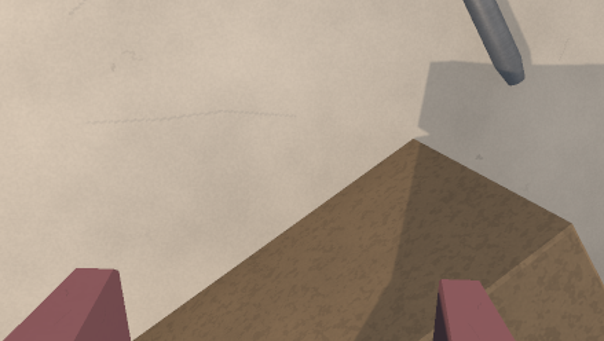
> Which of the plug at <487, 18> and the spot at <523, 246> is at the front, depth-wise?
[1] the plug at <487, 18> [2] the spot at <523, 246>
2
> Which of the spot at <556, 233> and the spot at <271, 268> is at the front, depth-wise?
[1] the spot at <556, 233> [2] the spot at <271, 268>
1
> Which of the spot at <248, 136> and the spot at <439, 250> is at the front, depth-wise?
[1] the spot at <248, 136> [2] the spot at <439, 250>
2
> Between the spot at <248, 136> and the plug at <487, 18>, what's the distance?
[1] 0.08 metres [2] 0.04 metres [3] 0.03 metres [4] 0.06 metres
1
